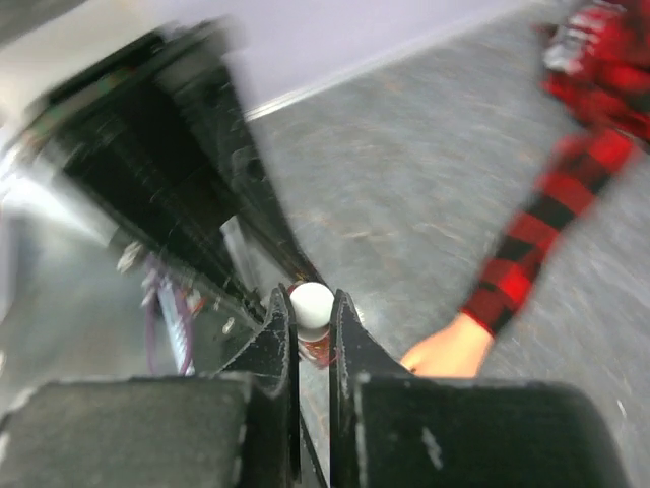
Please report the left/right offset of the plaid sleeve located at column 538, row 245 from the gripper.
27.6 cm to the right
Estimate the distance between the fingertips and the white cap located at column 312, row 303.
~2.3 cm
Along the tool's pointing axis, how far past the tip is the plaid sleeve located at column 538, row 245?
~24.0 cm
